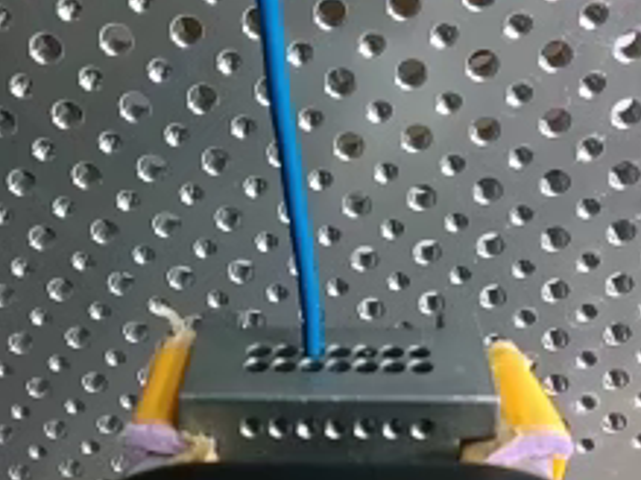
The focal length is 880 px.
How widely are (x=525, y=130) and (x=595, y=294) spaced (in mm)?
65

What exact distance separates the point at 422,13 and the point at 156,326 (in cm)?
13.6

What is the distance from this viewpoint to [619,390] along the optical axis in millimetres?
306

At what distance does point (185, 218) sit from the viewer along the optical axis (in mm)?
274

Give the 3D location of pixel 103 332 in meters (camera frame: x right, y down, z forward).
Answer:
(-0.073, 0.031, 0.299)

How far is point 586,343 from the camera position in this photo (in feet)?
0.972

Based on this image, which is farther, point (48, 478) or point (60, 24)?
point (48, 478)

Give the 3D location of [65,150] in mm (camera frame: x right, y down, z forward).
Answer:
(-76, -27, 263)

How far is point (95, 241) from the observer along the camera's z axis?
0.280m

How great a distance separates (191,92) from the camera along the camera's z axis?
253 mm

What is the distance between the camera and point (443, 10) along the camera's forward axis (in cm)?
23.8

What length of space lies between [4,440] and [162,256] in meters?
0.106

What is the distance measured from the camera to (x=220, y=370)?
4.84 inches

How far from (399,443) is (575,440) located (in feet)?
0.721

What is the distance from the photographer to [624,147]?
25.8cm

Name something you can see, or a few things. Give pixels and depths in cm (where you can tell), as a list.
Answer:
- blue cable [282,112]
- dark connector block [335,405]: 11.7 cm

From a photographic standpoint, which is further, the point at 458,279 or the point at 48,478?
the point at 48,478

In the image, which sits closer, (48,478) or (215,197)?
(215,197)
